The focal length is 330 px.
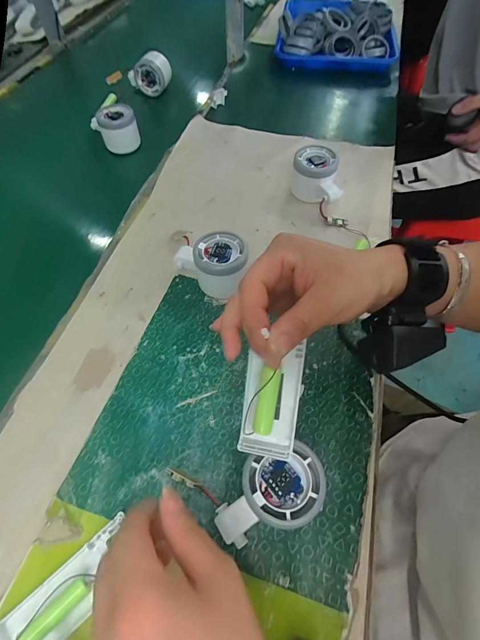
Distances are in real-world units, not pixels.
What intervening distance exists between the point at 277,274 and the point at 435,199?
0.80m

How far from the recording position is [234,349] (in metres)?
0.22

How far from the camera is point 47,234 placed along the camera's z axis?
3.737 ft

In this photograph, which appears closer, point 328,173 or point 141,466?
point 141,466

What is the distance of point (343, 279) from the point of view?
19.5 cm

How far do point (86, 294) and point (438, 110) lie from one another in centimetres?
89.5

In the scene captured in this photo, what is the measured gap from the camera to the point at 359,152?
53.5 cm

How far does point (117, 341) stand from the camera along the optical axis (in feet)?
1.15

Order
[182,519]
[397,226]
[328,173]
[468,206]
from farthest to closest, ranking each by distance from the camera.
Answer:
[397,226], [468,206], [328,173], [182,519]

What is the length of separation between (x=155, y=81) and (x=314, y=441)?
0.72 meters

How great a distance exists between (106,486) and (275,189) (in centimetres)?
42.7

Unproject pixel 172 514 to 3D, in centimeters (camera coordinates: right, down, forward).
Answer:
(-3.7, 10.7, 18.0)

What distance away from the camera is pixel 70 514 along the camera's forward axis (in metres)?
0.26

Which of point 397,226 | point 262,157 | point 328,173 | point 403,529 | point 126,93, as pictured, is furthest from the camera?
point 397,226

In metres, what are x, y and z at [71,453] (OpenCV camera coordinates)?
(-0.149, 0.118, 0.289)

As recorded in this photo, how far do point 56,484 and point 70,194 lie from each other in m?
1.03

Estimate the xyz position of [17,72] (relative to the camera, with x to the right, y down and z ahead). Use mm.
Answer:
(-541, -602, 793)

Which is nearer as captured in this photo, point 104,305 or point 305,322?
point 305,322

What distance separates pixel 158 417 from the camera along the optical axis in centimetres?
30.5

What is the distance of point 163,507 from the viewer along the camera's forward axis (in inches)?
7.20

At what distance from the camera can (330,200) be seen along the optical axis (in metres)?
0.44

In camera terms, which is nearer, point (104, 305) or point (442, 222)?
point (104, 305)

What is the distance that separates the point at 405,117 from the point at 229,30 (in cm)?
44.9
